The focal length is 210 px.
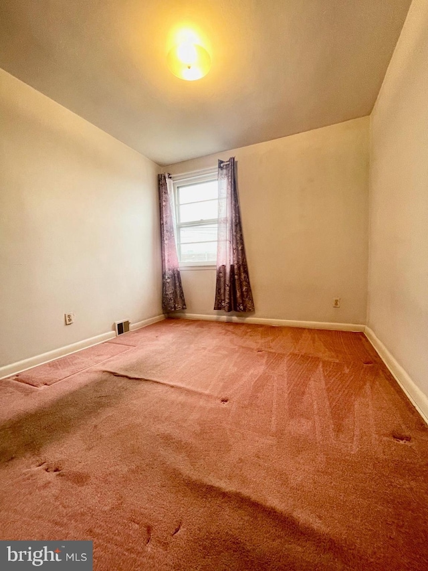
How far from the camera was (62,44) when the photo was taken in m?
1.46

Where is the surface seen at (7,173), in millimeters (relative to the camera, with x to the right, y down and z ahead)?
(-1624, -885, 1655)

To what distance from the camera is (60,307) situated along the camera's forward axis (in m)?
2.00

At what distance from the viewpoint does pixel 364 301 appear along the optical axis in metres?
2.40

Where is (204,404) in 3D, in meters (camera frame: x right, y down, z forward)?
(-0.05, 0.70, 1.23)

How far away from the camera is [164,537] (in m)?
0.62

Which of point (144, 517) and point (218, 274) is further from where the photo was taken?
point (218, 274)

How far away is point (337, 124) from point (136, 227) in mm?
2709

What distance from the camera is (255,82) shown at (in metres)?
1.81

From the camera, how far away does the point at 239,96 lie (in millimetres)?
1955

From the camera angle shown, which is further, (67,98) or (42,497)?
(67,98)

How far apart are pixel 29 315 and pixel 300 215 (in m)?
2.99

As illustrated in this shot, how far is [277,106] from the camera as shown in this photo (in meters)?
2.09

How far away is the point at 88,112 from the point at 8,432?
268cm

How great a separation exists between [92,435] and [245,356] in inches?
48.3

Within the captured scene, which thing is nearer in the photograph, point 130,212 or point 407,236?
point 407,236

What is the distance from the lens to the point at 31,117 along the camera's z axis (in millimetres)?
1784

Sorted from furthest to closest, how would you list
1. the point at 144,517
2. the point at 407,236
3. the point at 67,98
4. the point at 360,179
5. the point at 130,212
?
the point at 130,212 → the point at 360,179 → the point at 67,98 → the point at 407,236 → the point at 144,517

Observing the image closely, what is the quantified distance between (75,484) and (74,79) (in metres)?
2.68

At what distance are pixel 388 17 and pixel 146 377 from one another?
291cm

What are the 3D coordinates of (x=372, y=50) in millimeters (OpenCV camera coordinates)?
(1178, -1741, 1560)

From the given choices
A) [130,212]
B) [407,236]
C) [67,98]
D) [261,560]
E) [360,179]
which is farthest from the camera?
[130,212]

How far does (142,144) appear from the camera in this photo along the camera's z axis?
2.70 meters
